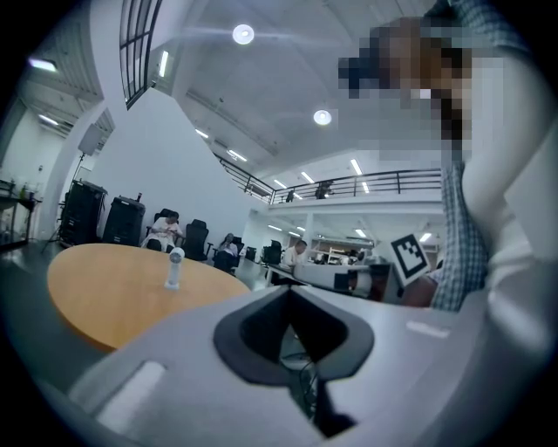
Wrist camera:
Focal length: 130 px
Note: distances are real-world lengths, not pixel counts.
The vector from pixel column 200, row 159 to pixel column 289, row 106 has a length of 3.5 m.
The vector from pixel column 252, row 146 to pixel column 292, row 150 has a length of 2.0 m.
The vector from pixel column 232, row 245 to pixel column 202, row 243 has a length of 0.6 m.
Between pixel column 296, row 138 and pixel column 232, row 245, the object deeper in the scene is pixel column 296, row 138.
The camera sees pixel column 289, row 106 at a depth of 3.7 m.
The distance between the lens and pixel column 200, row 159 is 2.5 m.
